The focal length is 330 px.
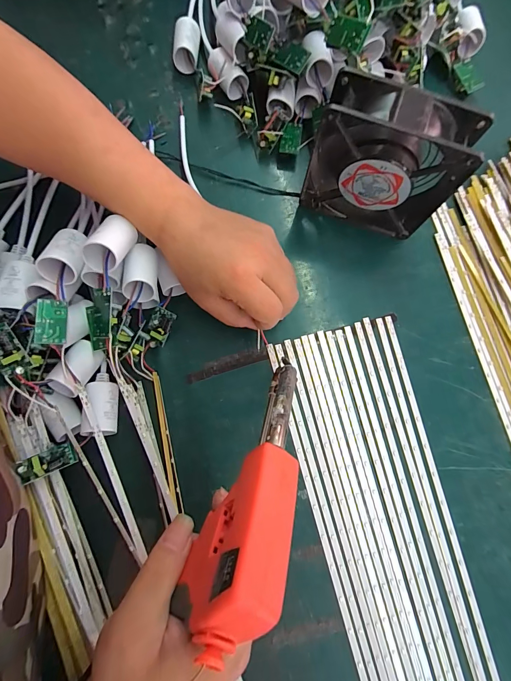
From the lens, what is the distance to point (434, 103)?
0.235 m

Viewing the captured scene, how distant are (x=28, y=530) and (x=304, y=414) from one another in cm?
23.1

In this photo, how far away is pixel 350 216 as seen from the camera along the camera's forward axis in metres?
0.345

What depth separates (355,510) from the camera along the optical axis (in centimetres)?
29.4

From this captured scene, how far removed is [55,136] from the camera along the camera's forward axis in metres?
0.231

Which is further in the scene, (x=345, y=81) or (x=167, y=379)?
(x=167, y=379)

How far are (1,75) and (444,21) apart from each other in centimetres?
42.1

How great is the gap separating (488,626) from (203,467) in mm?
282

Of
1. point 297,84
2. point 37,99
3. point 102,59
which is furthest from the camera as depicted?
point 102,59

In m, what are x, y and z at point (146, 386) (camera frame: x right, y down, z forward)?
(-0.101, 0.043, 0.303)

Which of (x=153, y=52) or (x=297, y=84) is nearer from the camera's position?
(x=297, y=84)

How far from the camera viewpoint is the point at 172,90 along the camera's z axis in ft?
1.210

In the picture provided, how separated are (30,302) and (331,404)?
0.272 meters

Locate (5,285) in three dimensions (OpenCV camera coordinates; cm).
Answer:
(-20.0, -4.4, 26.1)

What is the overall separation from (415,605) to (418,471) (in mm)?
109

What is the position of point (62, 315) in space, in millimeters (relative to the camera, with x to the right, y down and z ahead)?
(-150, -19, 252)

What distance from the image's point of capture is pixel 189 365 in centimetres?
31.3

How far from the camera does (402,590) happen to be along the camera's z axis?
28.3cm

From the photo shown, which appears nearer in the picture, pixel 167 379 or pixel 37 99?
pixel 37 99

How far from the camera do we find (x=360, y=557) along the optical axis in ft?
0.941

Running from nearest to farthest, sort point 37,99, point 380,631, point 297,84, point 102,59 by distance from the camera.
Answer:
point 37,99, point 380,631, point 297,84, point 102,59

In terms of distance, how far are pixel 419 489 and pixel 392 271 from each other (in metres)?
0.211

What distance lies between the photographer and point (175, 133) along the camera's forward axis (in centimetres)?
35.8
